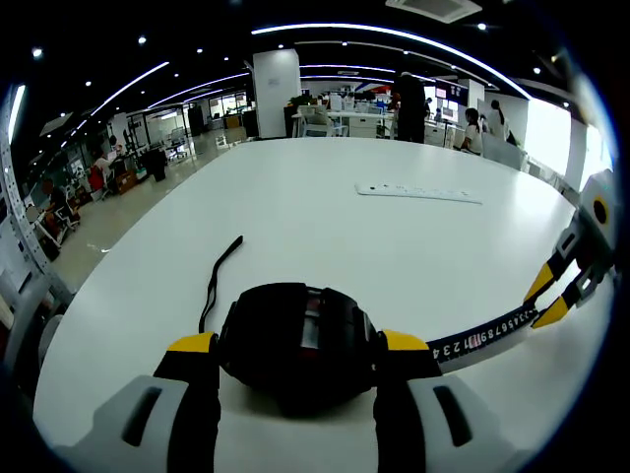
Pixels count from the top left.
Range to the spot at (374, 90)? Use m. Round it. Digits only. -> 4.4
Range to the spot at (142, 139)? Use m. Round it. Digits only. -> 3.5
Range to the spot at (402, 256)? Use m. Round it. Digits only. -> 0.2
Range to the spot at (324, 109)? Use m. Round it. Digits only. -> 2.3
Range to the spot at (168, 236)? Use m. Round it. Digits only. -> 0.3
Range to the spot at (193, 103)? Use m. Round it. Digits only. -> 4.4
